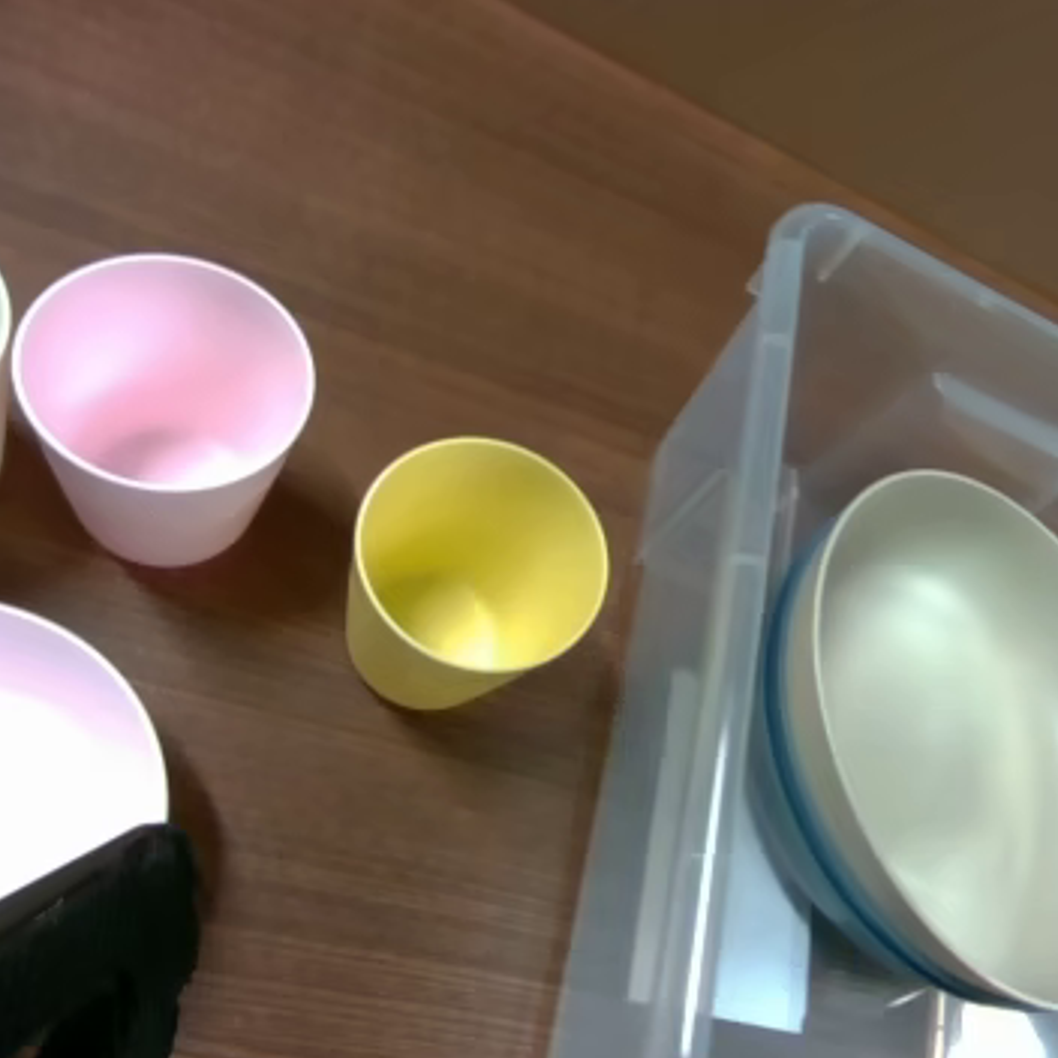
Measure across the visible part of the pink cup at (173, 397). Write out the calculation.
Physical span ≈ 7.7 cm
Edge pixels: (49, 460), (301, 334)
Apparent span = √((301 - 49)² + (460 - 334)²) = 282 px
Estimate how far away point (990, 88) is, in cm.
52.3
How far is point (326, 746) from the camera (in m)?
0.326
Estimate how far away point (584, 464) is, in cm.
42.2
